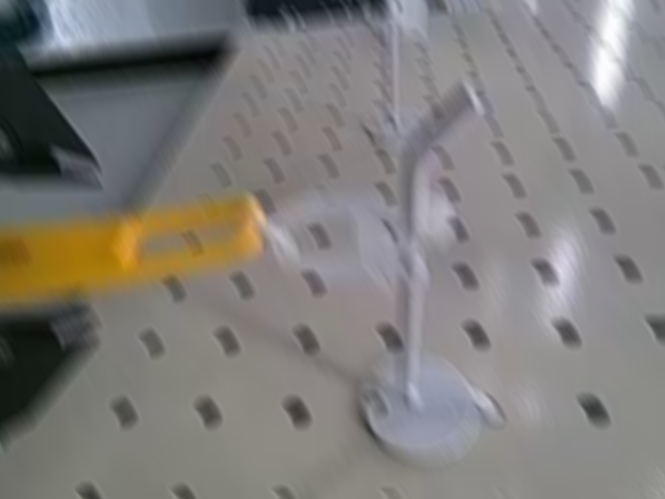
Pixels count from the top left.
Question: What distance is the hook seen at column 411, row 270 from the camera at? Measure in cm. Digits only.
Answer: 11.7

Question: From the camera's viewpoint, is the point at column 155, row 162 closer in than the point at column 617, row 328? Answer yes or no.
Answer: No

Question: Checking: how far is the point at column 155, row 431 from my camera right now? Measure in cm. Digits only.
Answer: 16.4

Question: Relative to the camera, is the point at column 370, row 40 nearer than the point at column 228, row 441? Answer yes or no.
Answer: No

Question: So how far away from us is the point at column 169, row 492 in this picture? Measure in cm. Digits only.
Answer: 14.8

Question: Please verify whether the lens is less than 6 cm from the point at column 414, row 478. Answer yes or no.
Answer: No

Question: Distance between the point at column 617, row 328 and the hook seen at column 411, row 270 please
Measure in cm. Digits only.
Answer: 9.7

